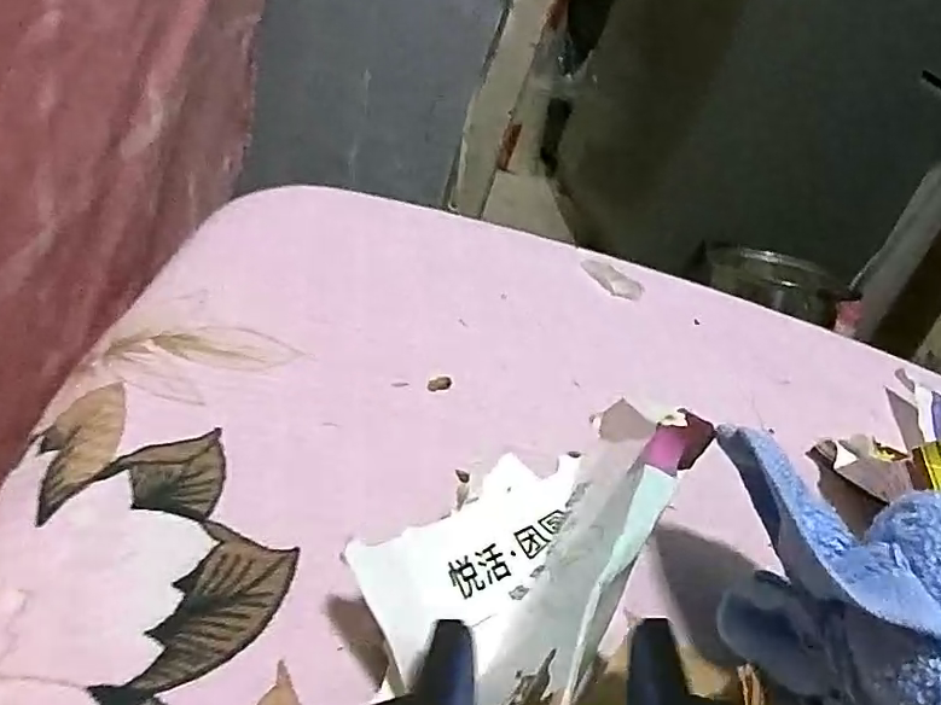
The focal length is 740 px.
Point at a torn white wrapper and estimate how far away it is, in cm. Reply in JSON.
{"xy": [529, 595], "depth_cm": 14.3}
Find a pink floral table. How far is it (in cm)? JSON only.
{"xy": [321, 315], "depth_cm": 20.9}
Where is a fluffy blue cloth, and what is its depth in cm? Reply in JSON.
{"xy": [904, 629], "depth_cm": 12.7}
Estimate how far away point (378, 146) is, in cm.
63.9
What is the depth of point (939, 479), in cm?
19.4
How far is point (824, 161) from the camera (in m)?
1.103
